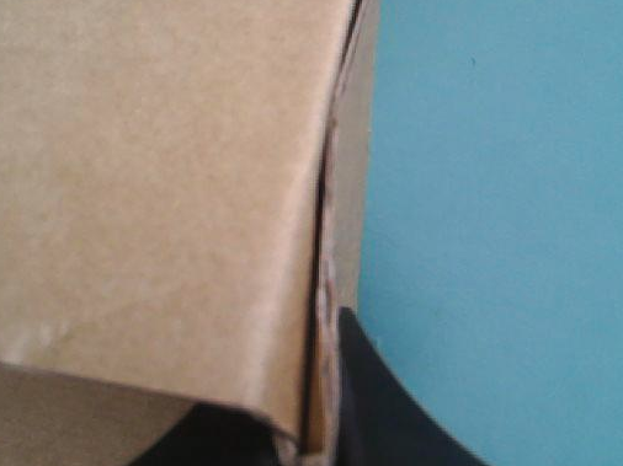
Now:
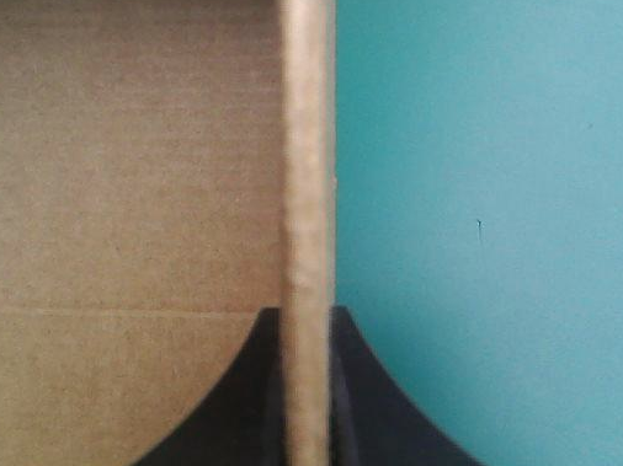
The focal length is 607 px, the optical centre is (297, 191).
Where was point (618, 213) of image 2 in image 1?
[608, 70]
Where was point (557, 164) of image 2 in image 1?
[560, 11]
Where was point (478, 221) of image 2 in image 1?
[471, 60]
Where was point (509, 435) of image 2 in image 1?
[466, 265]
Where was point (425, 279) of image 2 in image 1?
[409, 112]
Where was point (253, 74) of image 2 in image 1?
out of view
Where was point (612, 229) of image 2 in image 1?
[599, 85]
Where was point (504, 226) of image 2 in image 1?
[496, 68]
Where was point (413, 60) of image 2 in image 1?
out of view
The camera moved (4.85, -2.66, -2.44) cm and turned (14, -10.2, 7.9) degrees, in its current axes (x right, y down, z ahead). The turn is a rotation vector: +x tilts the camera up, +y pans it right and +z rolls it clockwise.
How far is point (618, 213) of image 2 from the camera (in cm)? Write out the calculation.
Same point in image 1: (608, 70)
Lens distortion: small
With the camera's turn undone = (608, 70) rotated by (-14, 10.2, -7.9) degrees = (736, 162)
Parallax in x = 736 − 618 = 118 px
Pixels from centre = 736 − 297 = 439 px
Depth = (focal length × move right − pixels from centre × move ahead) / parallax = (607 × 4.85 − 439 × (-2.44)) / 118 = (2943.95 − (-1071.16)) / 118 = 4015.11 / 118 = 34.0 cm
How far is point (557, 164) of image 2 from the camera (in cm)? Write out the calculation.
Same point in image 1: (560, 11)
Lens distortion: small
With the camera's turn undone = (560, 11) rotated by (-14, 10.2, -7.9) degrees = (663, 112)
Parallax in x = 663 − 557 = 106 px
Pixels from centre = 663 − 297 = 366 px
Depth = (focal length × move right − pixels from centre × move ahead) / parallax = (607 × 4.85 − 366 × (-2.44)) / 106 = (2943.95 − (-893.04)) / 106 = 3836.99 / 106 = 36.2 cm
